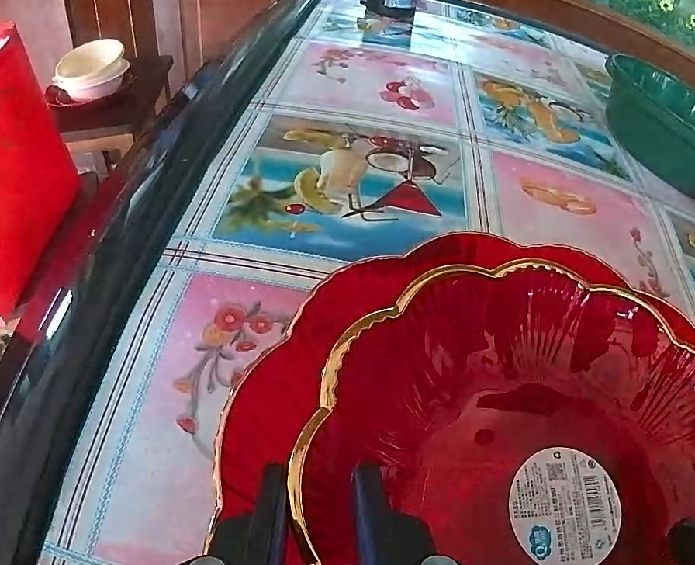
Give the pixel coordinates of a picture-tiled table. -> (363, 185)
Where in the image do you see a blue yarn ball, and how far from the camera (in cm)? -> There isn't a blue yarn ball in this view.
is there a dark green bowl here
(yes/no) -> Yes.
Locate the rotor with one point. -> The camera can't see the rotor from here.
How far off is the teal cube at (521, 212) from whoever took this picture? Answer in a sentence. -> I can't find the teal cube in this picture.
